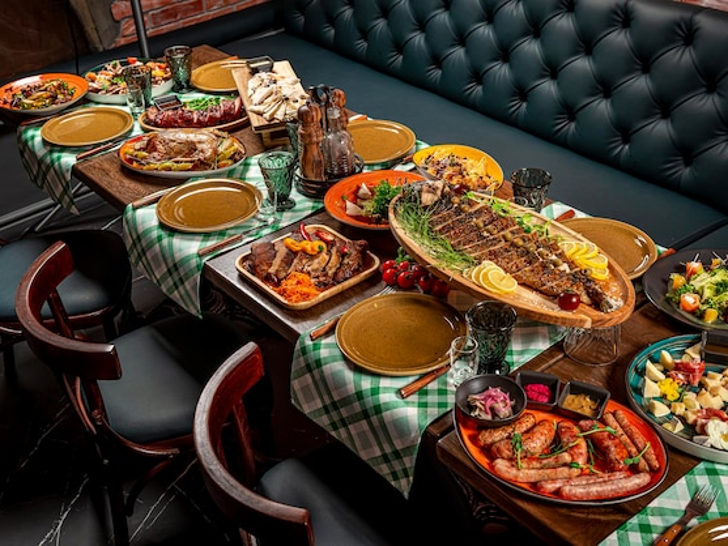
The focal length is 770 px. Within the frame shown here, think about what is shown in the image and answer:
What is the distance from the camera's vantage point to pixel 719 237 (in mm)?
2531

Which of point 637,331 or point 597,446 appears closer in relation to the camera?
point 597,446

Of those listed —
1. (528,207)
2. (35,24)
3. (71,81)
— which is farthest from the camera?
(35,24)

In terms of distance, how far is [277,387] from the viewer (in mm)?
2793

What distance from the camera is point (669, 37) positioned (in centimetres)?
270

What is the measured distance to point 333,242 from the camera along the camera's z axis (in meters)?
1.98

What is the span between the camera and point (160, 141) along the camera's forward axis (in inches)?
97.1

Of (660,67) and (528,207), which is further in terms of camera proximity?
(660,67)

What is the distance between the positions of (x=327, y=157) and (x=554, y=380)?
39.9 inches

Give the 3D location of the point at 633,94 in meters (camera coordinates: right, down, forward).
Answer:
(0.97, -0.64, 2.80)

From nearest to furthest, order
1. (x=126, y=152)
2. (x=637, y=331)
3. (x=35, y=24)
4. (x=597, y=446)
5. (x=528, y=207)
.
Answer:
1. (x=597, y=446)
2. (x=637, y=331)
3. (x=528, y=207)
4. (x=126, y=152)
5. (x=35, y=24)

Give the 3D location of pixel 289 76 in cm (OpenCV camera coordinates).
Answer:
(-27, -70, 276)

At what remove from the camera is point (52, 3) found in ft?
12.5

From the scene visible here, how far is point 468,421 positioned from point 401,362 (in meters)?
0.24

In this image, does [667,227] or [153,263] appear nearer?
[153,263]

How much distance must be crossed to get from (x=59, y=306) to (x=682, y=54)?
2172 mm

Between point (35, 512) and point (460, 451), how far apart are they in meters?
1.53

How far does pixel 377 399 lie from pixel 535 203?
0.78 metres

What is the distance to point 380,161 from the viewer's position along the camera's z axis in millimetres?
2394

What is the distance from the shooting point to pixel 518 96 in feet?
10.5

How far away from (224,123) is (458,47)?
4.02 ft

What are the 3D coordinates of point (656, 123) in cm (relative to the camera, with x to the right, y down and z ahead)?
(104, -53, 277)

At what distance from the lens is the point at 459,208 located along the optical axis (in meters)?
1.97
